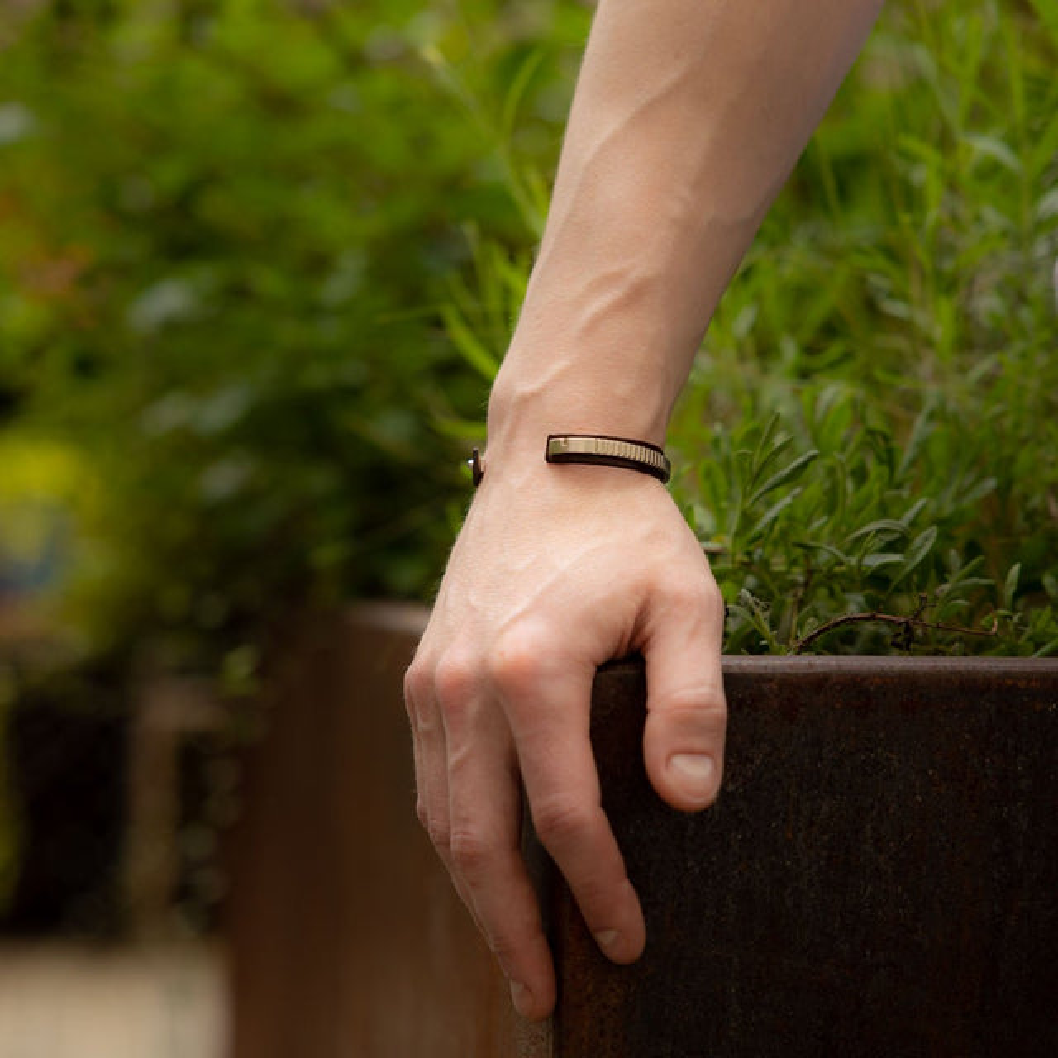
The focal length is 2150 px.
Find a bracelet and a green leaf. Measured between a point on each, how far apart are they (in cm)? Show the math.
Bracelet: at (594, 455), depth ≈ 68.7 cm
Green leaf: at (786, 475), depth ≈ 77.2 cm
Difference in the image plane ≈ 7.1 cm
Depth difference = 77.2 − 68.7 = 8.5 cm
Straight-line distance = √(difference in the image plane² + depth difference²) = √(7.1² + 8.5²) = 11.1 cm
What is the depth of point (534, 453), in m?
0.70
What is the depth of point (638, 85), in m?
0.71
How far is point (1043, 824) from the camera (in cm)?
71.2
